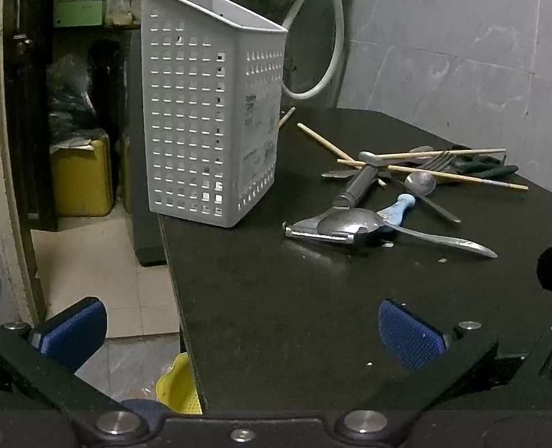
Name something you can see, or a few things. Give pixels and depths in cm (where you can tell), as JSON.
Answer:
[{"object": "white perforated utensil basket", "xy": [212, 106], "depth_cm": 27.1}, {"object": "yellow basket", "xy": [175, 390]}, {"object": "black table", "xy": [294, 306], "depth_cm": 23.5}]

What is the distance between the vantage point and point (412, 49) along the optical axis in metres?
0.737

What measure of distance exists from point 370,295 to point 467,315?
63 millimetres

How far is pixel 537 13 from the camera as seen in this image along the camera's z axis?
0.455 m

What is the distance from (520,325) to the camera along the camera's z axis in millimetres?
227

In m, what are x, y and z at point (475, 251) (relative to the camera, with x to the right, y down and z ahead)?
(0.155, 0.022, 0.303)

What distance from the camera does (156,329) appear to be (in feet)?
4.113

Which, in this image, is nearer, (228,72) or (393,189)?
(228,72)

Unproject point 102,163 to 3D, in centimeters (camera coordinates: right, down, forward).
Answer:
(-76.4, -26.3, 175.3)

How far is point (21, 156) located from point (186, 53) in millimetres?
1616

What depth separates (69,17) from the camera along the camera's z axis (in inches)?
66.38

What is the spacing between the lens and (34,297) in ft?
3.566

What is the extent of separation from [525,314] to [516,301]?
0.051 ft

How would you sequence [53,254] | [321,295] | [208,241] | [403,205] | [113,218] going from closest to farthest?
1. [321,295]
2. [208,241]
3. [403,205]
4. [53,254]
5. [113,218]

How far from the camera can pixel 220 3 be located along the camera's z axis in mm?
346

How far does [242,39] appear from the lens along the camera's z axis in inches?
9.84

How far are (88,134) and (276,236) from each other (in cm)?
167.8

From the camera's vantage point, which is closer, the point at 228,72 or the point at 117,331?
the point at 228,72
